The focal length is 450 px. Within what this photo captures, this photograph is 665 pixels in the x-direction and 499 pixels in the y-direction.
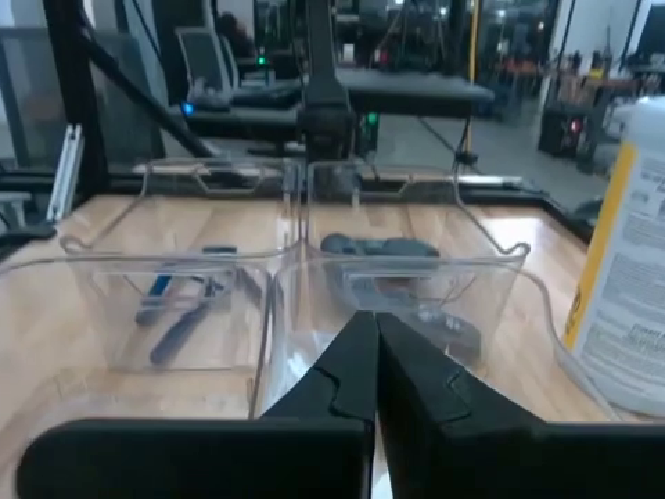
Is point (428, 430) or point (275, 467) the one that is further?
point (428, 430)

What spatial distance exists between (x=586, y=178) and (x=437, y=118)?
3632 millimetres

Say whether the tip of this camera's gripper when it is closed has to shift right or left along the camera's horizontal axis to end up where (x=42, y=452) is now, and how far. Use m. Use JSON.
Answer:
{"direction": "left", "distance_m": 0.034}

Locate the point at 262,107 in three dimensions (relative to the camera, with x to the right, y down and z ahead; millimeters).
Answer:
(-178, -361, 1148)

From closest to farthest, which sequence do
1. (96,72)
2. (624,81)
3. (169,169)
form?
(96,72)
(169,169)
(624,81)

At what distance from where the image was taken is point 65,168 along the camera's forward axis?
65.3 cm

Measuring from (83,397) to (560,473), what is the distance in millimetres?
362

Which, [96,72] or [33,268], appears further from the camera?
[96,72]

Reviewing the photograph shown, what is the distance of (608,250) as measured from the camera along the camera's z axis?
0.316 meters

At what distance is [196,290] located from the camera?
31.0 cm

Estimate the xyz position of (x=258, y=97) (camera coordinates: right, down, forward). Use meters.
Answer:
(-0.190, -0.390, 1.160)

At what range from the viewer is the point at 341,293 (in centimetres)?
30.8

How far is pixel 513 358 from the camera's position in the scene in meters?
0.379

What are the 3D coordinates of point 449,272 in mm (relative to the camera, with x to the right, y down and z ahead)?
(80, 16, 307)

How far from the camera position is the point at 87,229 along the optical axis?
59.7 cm

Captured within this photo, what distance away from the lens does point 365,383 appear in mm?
69

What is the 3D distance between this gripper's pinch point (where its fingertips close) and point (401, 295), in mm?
209

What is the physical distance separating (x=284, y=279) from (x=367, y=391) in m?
0.223

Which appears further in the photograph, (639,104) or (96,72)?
(96,72)

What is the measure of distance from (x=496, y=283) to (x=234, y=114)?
902mm

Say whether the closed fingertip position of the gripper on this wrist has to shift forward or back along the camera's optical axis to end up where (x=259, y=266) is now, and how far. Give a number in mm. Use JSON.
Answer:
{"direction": "forward", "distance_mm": 190}

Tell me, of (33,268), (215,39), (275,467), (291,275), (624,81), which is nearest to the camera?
(275,467)

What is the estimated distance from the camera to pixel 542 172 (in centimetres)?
417.7

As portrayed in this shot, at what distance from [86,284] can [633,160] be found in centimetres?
37.9

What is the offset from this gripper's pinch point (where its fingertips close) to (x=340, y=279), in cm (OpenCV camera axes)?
(-0.7, 0.1, 19.4)

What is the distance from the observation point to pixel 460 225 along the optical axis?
2.173 feet

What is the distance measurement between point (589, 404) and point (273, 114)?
3.115 ft
